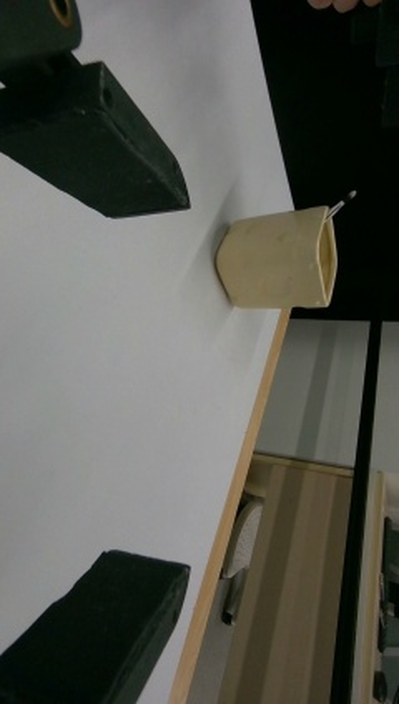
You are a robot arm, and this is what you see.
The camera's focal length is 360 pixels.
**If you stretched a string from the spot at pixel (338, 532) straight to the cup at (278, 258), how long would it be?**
approx 128.1 cm

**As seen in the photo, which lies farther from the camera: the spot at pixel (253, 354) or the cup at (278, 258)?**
The spot at pixel (253, 354) is the more distant one.

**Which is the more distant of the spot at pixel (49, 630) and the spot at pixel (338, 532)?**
The spot at pixel (338, 532) lies farther out.

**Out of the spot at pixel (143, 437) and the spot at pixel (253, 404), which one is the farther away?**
Looks like the spot at pixel (253, 404).

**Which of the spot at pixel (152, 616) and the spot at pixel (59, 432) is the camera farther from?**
Probably the spot at pixel (59, 432).

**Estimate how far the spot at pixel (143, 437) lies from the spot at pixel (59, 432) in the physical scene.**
Close to 8.5 cm.

